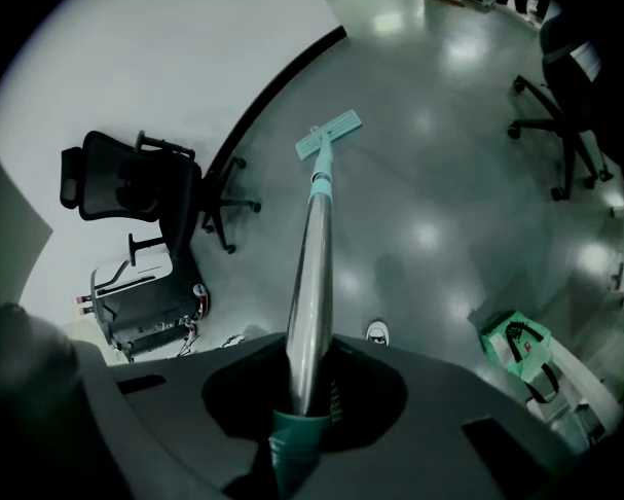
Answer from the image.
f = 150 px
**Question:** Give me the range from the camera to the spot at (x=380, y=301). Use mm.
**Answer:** Around 667 millimetres.

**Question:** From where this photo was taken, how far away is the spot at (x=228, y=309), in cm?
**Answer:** Around 122.2 centimetres.

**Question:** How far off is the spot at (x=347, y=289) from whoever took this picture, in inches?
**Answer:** Around 29.0 inches.

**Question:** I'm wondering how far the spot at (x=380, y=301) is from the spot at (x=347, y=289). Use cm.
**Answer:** Around 16.6 centimetres.

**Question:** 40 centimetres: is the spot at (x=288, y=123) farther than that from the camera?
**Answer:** Yes.

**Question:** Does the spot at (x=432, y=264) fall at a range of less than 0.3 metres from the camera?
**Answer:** No.

